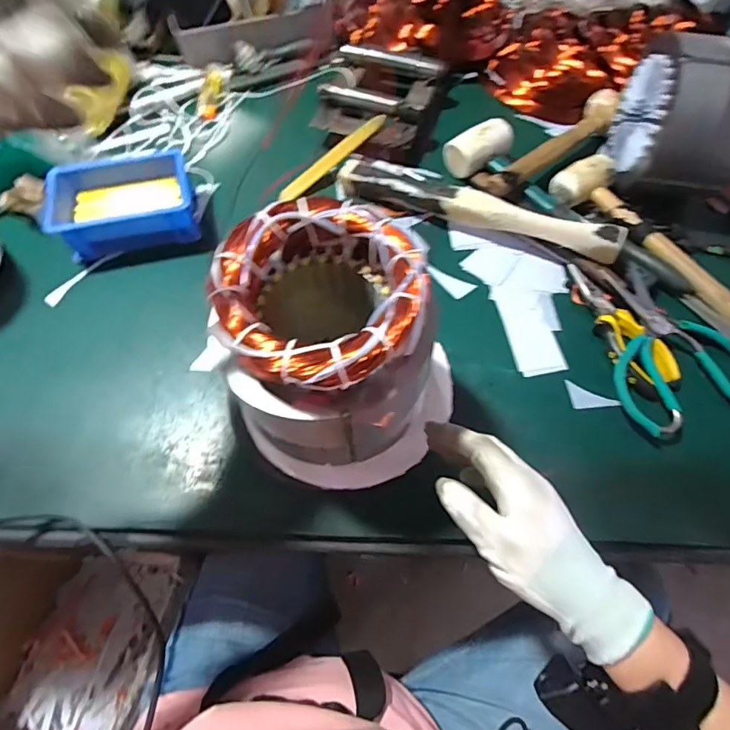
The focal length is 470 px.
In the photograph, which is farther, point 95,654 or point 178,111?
point 95,654

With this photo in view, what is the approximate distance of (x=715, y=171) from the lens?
1.607 ft

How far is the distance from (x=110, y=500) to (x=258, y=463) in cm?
13.0

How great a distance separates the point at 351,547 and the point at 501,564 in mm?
144

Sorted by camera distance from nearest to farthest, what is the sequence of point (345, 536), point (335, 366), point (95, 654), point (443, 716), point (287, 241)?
1. point (335, 366)
2. point (287, 241)
3. point (345, 536)
4. point (443, 716)
5. point (95, 654)

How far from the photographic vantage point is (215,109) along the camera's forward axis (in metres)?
0.66

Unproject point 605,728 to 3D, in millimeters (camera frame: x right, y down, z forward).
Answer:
(157, 237, 295)

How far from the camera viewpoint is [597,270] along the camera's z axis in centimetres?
48.9

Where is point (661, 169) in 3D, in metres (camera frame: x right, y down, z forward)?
(0.319, -0.209, 0.498)

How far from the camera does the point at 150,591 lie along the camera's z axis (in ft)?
3.01

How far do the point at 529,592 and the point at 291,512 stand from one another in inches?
7.74

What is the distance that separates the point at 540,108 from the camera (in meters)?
0.70

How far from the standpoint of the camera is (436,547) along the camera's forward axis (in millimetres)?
393

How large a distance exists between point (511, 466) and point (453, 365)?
0.16m

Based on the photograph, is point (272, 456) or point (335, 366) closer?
point (335, 366)

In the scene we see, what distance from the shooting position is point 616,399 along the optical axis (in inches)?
17.21

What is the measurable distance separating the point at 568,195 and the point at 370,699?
55.8cm

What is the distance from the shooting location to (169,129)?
637 millimetres

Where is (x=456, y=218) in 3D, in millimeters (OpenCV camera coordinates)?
(105, -166, 533)

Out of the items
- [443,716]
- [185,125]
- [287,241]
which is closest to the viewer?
[287,241]

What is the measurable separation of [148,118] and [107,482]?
1.623 feet

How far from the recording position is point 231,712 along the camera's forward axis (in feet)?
1.12

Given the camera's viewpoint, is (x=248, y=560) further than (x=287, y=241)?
Yes
